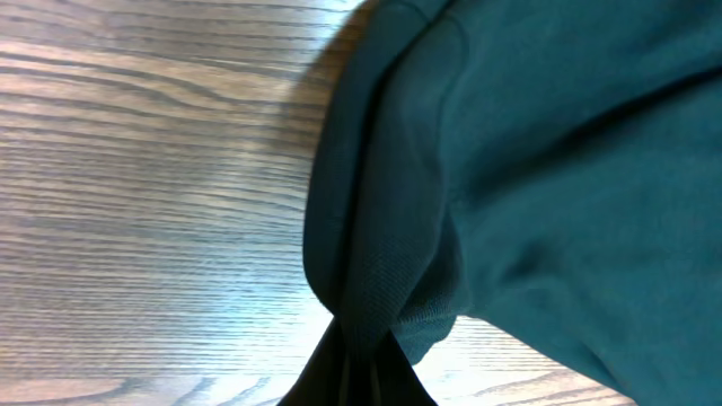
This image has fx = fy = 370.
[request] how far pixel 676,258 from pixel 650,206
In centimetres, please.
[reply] 4.6 centimetres
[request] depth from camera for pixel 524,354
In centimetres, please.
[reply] 23.0 centimetres
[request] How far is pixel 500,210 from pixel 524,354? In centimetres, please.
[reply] 10.3 centimetres
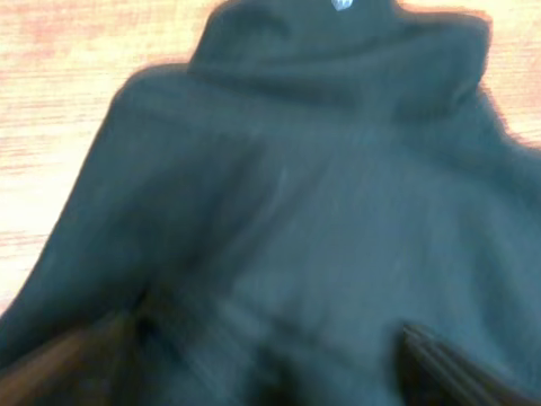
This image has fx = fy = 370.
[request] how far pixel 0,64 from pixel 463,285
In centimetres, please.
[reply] 25.9 centimetres
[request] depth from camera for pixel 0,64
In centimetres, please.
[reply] 17.1 centimetres
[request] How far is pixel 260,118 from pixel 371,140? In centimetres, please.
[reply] 6.3 centimetres
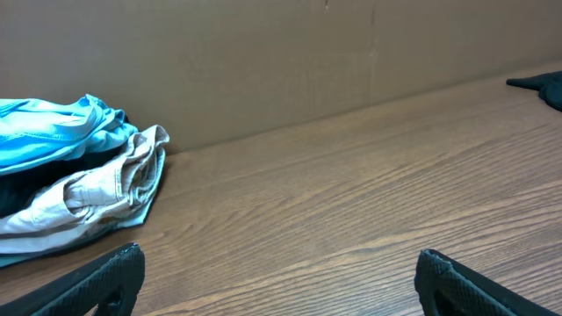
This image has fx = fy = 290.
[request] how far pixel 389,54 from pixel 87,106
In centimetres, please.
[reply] 58.1 centimetres
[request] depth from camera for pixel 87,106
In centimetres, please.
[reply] 43.6 centimetres
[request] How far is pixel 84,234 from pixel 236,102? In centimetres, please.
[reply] 34.7 centimetres
